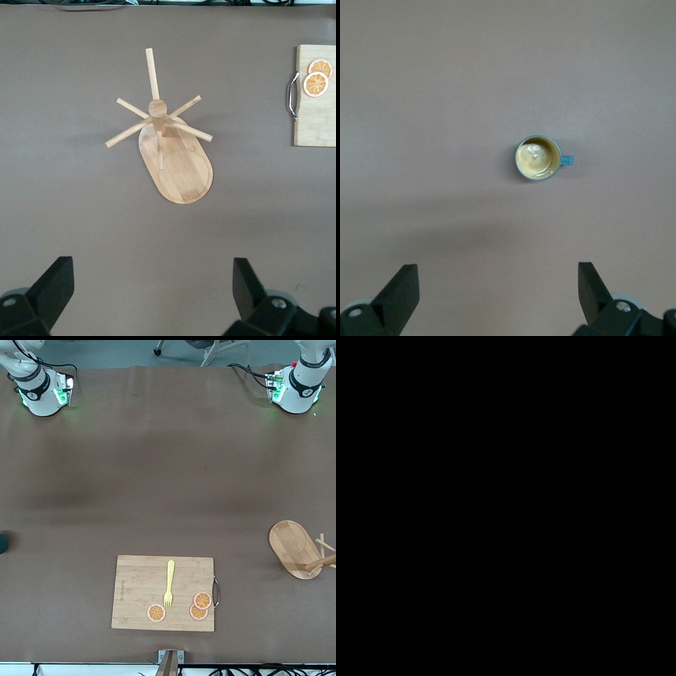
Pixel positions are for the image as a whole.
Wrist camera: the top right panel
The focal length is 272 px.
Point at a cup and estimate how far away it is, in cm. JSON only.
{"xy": [539, 157], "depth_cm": 56.5}
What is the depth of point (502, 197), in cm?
56.9
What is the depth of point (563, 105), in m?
0.561
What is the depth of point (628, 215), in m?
0.570
